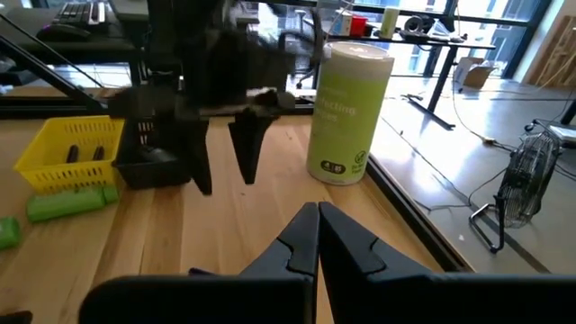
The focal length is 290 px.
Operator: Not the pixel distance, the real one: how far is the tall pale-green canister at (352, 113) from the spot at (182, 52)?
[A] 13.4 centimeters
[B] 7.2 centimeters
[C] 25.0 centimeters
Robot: C
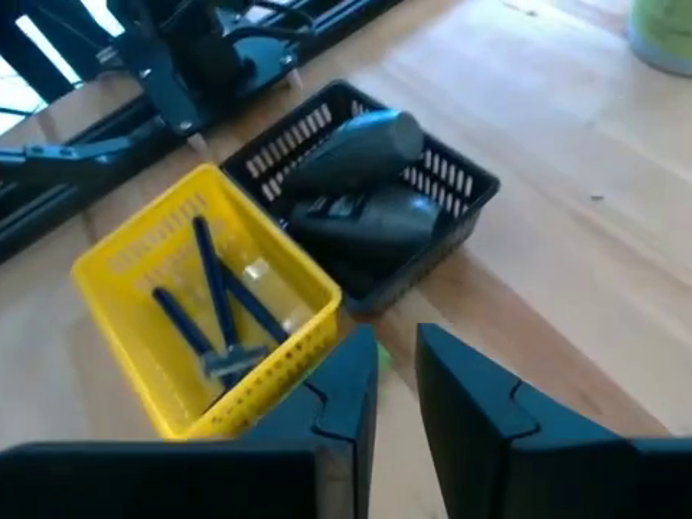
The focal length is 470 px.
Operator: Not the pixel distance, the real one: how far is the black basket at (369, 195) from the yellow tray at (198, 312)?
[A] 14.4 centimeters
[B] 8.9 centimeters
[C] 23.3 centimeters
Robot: A
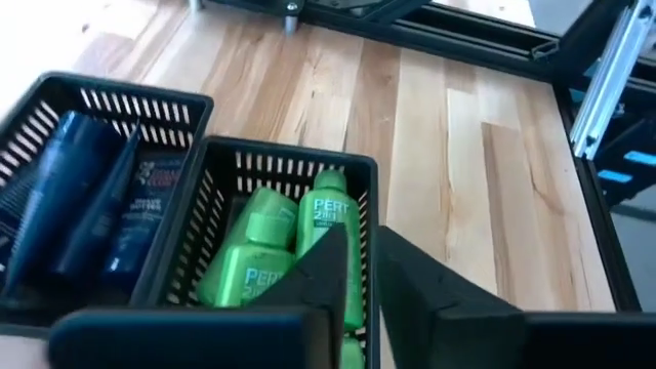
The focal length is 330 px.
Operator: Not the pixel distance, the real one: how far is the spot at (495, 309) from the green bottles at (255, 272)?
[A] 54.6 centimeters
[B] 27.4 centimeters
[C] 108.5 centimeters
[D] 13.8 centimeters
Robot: D
